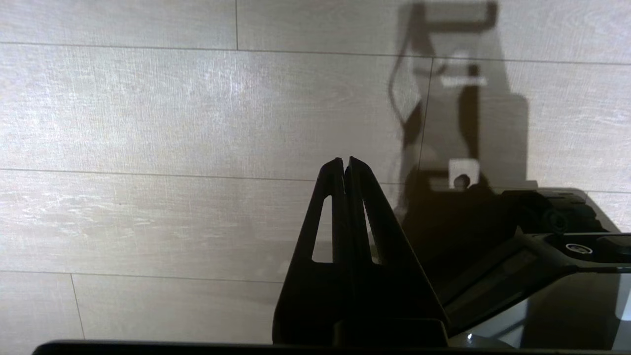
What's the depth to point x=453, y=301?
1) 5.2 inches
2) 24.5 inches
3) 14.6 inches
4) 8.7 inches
3
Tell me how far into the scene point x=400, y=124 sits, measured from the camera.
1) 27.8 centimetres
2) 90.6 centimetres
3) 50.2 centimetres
3
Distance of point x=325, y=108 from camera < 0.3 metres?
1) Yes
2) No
2
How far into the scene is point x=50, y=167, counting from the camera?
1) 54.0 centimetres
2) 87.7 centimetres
1
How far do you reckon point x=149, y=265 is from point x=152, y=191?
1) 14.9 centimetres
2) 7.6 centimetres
1
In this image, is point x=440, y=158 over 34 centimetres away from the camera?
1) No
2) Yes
2
